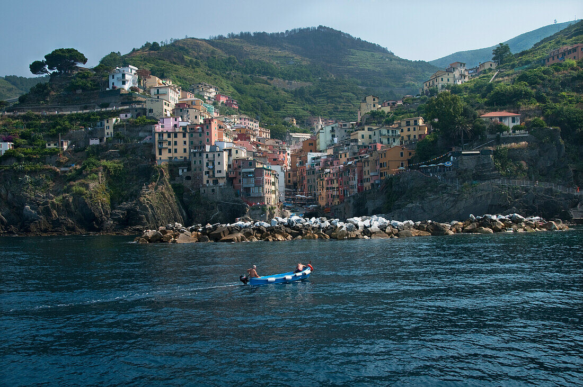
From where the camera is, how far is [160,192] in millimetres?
78875

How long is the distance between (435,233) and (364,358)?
46405 millimetres

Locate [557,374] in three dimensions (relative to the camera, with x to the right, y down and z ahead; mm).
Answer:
(7883, 5365, 13352)

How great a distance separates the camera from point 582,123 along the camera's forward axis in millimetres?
73625

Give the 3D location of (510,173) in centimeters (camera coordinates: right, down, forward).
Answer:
(3301, -295, 6794)

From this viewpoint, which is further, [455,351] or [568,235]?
[568,235]

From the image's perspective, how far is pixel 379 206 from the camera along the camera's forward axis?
3083 inches

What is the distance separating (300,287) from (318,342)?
10.1 metres

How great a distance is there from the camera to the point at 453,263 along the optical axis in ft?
108

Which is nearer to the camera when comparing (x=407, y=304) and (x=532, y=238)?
(x=407, y=304)

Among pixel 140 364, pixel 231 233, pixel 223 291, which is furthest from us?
pixel 231 233

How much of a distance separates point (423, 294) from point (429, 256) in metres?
14.5

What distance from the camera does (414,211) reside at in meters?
68.8

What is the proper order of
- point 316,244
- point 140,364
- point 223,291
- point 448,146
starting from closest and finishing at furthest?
point 140,364, point 223,291, point 316,244, point 448,146

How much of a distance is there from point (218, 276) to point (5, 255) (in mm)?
27292

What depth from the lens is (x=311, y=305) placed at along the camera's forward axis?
2189 centimetres

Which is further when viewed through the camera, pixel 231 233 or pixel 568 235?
pixel 231 233

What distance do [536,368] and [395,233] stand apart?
4560 cm

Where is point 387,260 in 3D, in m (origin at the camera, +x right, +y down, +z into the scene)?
(7.64, 5.33, 36.00)

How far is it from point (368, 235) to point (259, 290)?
34579 mm

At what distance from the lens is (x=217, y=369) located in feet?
46.5

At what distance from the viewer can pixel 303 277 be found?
28516 millimetres

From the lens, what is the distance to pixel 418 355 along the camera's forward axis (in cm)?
1509
